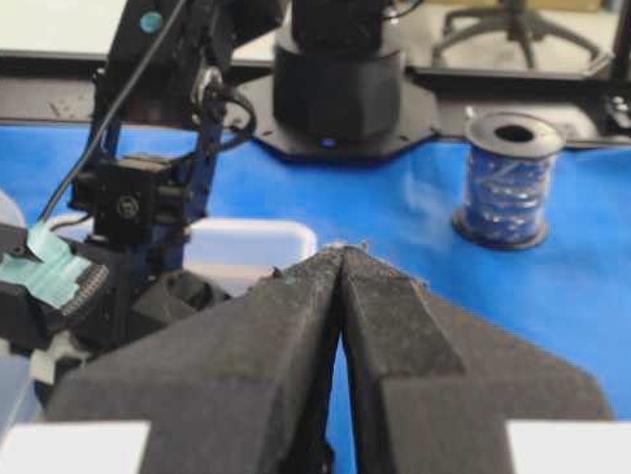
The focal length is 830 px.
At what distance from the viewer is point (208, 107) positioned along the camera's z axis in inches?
16.10

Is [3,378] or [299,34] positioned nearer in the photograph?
[3,378]

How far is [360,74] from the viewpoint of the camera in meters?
0.668

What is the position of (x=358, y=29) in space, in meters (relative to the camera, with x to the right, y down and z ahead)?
(0.035, -0.165, 0.657)

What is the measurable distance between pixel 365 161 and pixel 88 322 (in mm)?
378

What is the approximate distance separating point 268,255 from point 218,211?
0.112 metres

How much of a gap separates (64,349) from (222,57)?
0.172 meters

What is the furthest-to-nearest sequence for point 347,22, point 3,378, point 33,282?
1. point 347,22
2. point 3,378
3. point 33,282

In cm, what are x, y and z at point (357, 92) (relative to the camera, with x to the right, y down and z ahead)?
(3.5, -11.8, 67.7)

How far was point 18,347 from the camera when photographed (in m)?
0.342

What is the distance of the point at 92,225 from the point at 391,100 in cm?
37.4

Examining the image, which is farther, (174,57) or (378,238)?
(378,238)

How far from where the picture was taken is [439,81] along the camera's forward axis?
835mm

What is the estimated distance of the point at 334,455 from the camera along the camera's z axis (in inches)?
16.76

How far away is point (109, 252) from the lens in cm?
35.2

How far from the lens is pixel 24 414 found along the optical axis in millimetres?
444

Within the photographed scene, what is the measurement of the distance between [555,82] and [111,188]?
0.590 metres

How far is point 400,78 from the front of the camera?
708mm

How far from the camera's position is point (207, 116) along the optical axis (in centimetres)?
40.9

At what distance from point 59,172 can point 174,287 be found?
320 millimetres

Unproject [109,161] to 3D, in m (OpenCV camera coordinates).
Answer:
(-0.092, -0.034, 0.373)

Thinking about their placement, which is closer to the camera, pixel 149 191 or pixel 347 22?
pixel 149 191

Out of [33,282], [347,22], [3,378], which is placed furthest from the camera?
[347,22]
